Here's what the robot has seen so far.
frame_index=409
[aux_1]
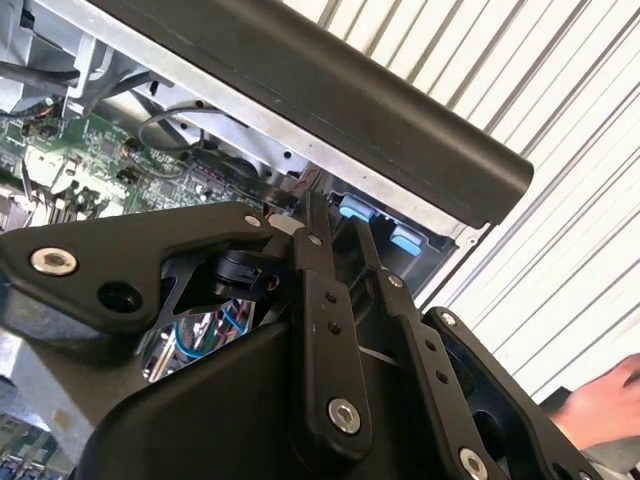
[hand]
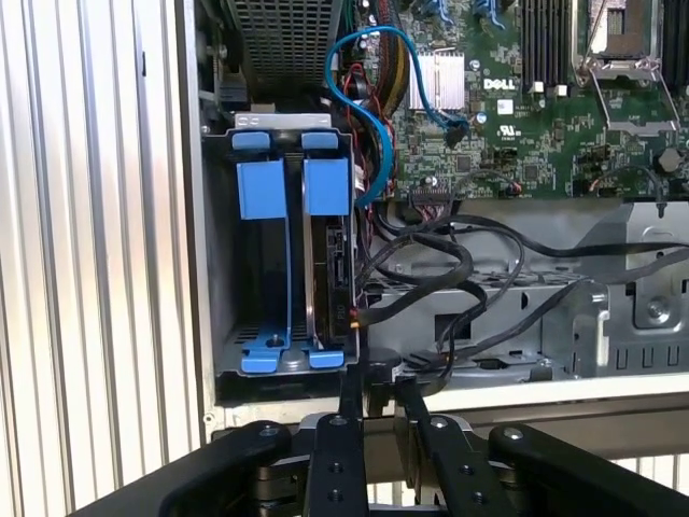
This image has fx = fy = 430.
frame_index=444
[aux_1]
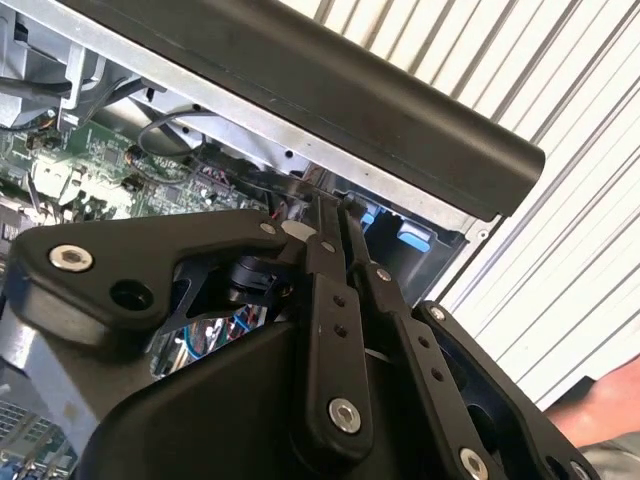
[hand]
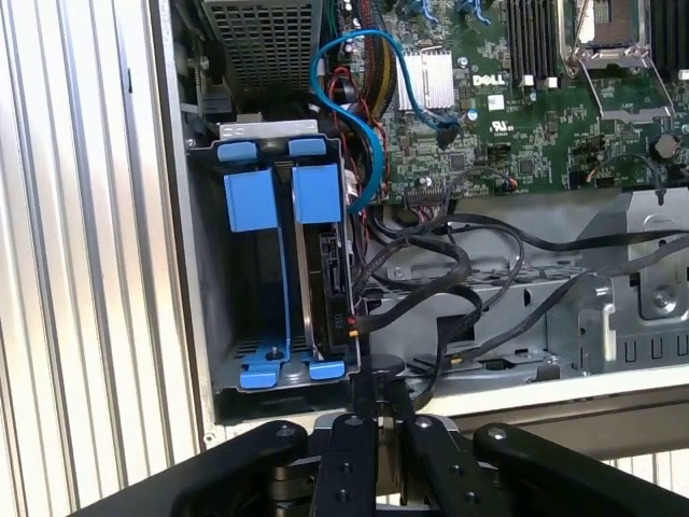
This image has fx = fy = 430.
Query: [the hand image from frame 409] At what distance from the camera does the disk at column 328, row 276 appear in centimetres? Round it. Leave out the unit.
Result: 21
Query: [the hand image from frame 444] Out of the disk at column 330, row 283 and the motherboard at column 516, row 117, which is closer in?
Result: disk
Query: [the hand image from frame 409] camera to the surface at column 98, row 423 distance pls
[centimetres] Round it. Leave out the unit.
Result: 34
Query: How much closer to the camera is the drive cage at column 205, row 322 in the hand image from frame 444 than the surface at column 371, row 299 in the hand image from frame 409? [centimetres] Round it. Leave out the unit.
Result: 8
